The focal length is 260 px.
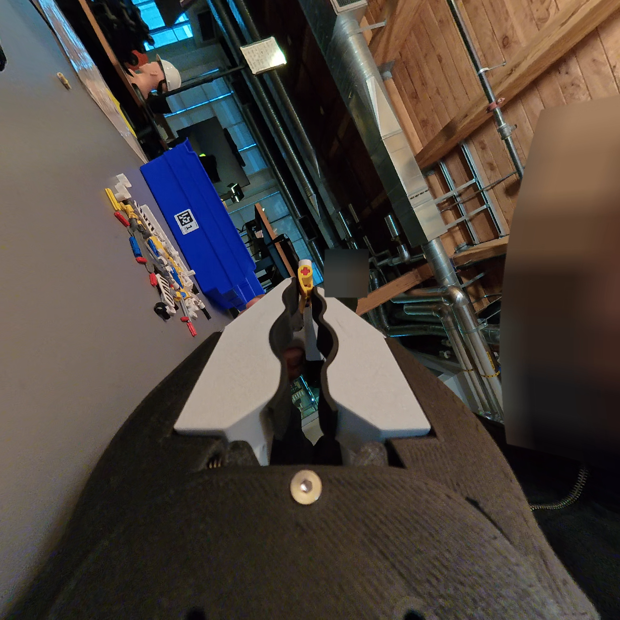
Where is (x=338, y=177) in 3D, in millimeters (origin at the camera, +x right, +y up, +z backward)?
(542, 2506, -4929)

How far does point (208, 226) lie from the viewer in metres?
0.462

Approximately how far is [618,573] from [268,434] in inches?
10.39

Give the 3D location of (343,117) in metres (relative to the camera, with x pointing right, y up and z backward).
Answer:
(0.501, 2.855, -3.862)

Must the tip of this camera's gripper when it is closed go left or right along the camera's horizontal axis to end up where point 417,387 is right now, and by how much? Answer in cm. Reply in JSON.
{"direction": "right", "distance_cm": 3.1}

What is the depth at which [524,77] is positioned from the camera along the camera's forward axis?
190.8cm

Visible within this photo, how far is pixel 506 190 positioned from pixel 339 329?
3.442 m

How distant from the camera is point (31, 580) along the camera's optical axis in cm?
6.3

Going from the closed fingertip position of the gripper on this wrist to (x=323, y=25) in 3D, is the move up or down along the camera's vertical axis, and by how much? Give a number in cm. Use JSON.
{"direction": "up", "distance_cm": 280.1}

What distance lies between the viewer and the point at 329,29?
252.9 centimetres

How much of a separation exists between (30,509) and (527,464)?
0.339 metres

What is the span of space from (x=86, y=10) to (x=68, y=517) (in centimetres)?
269.4

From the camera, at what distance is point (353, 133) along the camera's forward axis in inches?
153.54

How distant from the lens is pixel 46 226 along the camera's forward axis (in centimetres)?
13.5

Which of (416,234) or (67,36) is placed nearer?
(67,36)

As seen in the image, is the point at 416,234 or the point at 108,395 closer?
the point at 108,395

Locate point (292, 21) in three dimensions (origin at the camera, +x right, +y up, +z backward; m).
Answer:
(-0.260, 4.338, -3.911)

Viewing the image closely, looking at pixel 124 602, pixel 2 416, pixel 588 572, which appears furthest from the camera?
pixel 588 572

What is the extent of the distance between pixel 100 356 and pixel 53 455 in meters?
0.053

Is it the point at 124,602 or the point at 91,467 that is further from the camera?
the point at 91,467

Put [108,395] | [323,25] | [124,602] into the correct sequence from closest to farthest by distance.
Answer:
1. [124,602]
2. [108,395]
3. [323,25]

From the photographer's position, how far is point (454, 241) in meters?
3.410

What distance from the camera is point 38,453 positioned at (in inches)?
3.08

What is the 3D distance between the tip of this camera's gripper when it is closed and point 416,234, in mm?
3019

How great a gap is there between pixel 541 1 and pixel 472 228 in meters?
1.812

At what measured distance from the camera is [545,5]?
5.946ft

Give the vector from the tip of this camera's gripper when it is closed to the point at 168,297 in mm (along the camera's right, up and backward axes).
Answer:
(-131, -3, -88)
